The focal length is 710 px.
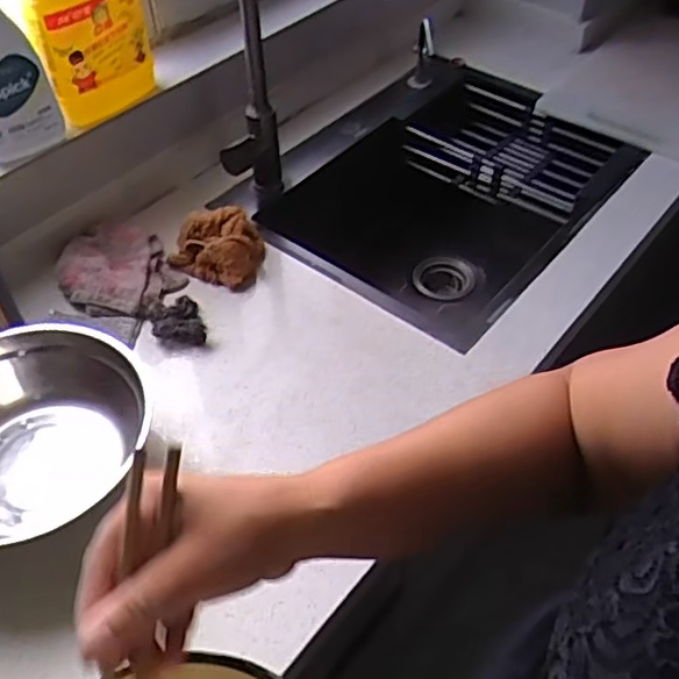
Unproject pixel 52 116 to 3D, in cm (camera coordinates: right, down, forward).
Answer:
(-36.5, -28.4, 90.9)

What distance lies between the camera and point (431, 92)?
3.999ft

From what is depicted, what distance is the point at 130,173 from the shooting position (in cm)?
103.4

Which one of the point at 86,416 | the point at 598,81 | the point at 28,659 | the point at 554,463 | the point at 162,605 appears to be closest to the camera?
the point at 162,605

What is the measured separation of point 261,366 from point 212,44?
543mm

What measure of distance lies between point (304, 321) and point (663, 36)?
820mm

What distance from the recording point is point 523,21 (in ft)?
4.010

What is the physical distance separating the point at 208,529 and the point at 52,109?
29.45 inches

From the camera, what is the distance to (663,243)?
101.3 cm

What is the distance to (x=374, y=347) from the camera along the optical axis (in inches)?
35.38

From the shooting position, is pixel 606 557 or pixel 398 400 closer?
pixel 606 557

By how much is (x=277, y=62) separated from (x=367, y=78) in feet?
0.627

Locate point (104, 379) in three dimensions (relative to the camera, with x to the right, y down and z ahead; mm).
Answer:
(-264, 45, 799)

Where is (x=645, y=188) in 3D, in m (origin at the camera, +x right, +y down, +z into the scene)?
(0.465, -0.229, 1.084)

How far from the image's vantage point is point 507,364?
868mm

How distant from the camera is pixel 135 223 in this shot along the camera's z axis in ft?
3.533

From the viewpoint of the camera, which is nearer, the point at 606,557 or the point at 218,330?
the point at 606,557

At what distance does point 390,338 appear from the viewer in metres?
0.905

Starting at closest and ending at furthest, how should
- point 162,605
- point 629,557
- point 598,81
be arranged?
point 629,557, point 162,605, point 598,81

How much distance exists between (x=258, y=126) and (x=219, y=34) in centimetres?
23.0

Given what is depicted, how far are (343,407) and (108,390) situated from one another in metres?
0.267

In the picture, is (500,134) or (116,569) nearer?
(116,569)

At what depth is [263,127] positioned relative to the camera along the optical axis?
3.238 feet
